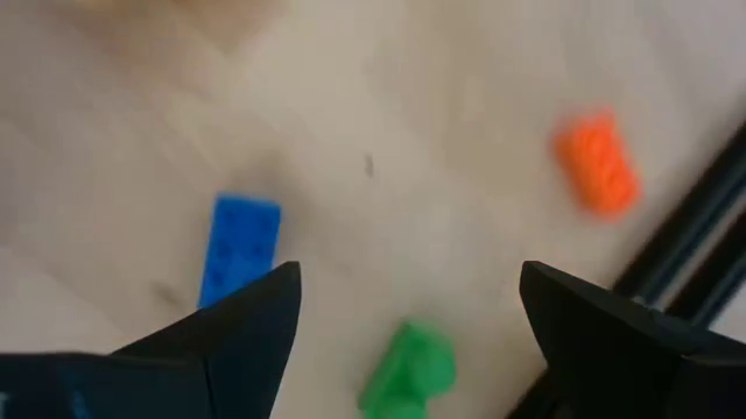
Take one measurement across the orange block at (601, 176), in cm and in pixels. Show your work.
Physical span ≈ 7.1 cm
Edge pixels: (576, 117), (618, 214)
Span in pixels = √((618 − 576)² + (214 − 117)²) = 106 px
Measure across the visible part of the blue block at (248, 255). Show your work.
Physical span ≈ 3.3 cm
Edge pixels: (206, 249), (273, 260)
Span in pixels = √((273 − 206)² + (260 − 249)²) = 68 px
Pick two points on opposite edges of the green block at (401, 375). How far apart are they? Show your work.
Physical span ≈ 3.8 cm
Edge pixels: (380, 363), (436, 395)
Span in pixels = √((436 − 380)² + (395 − 363)²) = 64 px
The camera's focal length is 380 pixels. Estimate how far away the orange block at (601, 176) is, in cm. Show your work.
Depth = focal length × physical span ÷ span in pixels = 380 × 7.1 ÷ 106 = 25.5 cm
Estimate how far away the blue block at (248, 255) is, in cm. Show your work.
Depth = focal length × physical span ÷ span in pixels = 380 × 3.3 ÷ 68 = 18.4 cm
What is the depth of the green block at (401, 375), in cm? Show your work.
Depth = focal length × physical span ÷ span in pixels = 380 × 3.8 ÷ 64 = 22.6 cm
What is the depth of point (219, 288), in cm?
18.8
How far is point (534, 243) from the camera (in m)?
0.250
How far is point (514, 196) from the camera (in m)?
0.242
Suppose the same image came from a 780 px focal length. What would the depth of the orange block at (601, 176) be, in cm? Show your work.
Depth = focal length × physical span ÷ span in pixels = 780 × 7.1 ÷ 106 = 52.2 cm
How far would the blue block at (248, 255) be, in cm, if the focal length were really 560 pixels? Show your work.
Depth = focal length × physical span ÷ span in pixels = 560 × 3.3 ÷ 68 = 27.2 cm
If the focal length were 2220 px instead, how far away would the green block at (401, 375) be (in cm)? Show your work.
Depth = focal length × physical span ÷ span in pixels = 2220 × 3.8 ÷ 64 = 131.8 cm
